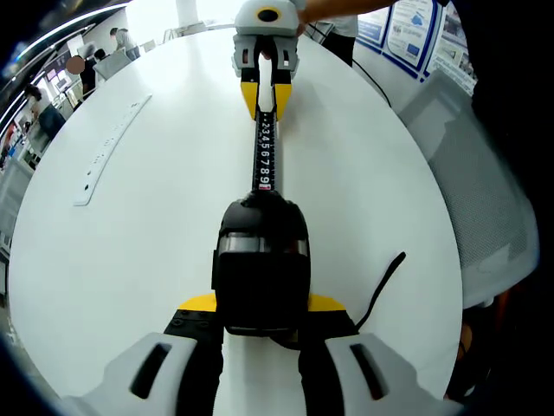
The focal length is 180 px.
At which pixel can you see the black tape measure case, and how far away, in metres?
(260, 260), 0.074 metres

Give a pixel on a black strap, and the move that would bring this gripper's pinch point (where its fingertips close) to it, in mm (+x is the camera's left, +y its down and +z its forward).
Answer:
(381,286), offset (-106, 13, 29)

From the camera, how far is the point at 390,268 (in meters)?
0.152

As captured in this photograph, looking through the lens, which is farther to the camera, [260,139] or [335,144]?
[335,144]

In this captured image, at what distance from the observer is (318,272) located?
0.501 ft

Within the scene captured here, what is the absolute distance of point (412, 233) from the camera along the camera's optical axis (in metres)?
0.173

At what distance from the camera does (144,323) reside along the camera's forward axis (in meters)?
0.119

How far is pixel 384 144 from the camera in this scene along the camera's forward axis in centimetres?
24.1

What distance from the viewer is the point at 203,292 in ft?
0.460

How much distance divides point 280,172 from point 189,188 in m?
0.102

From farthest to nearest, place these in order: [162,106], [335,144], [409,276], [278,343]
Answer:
[162,106] > [335,144] > [409,276] > [278,343]

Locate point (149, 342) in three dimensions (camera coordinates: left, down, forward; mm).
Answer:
(48, 52, 47)

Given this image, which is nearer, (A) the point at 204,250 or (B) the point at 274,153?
(A) the point at 204,250

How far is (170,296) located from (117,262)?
0.080 metres

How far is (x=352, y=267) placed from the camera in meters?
0.155

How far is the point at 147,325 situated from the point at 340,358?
0.546 feet

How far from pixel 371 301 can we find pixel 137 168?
1.048 ft

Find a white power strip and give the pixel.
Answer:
(108, 148)

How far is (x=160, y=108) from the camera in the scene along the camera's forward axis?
0.266 meters

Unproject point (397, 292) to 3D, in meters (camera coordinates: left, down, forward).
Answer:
(-0.134, 0.083, 0.143)
